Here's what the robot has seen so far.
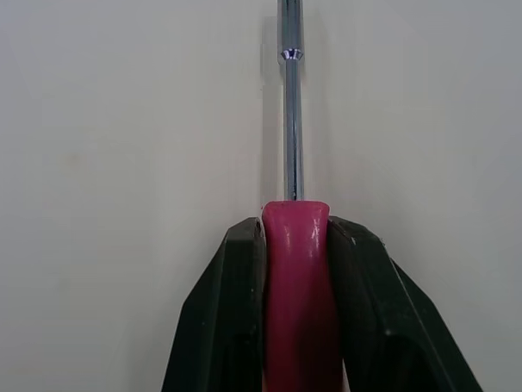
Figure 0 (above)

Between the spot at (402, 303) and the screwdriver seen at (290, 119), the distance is 0.07 m.
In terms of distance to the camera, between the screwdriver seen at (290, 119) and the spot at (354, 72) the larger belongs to the spot at (354, 72).
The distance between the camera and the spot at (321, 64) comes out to 0.14 m.
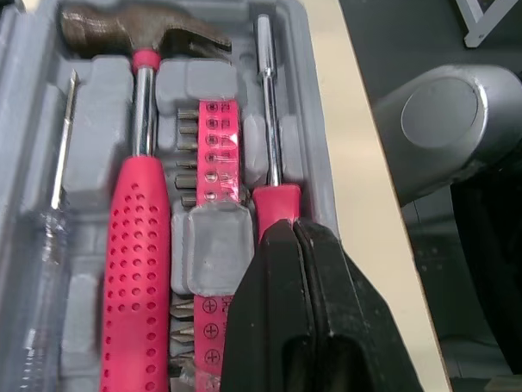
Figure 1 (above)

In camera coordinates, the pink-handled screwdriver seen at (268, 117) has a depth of 0.14 m.
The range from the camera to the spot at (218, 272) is 0.11 m.
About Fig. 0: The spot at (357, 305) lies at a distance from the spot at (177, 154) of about 0.08 m.
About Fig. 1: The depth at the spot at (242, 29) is 0.16 m.
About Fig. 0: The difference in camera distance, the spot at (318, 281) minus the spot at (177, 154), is -0.04 m.
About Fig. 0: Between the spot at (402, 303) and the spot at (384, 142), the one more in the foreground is the spot at (402, 303).
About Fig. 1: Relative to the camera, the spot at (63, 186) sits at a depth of 0.12 m.
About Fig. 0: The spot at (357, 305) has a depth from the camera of 0.07 m.
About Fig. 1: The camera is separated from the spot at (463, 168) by 0.25 m.
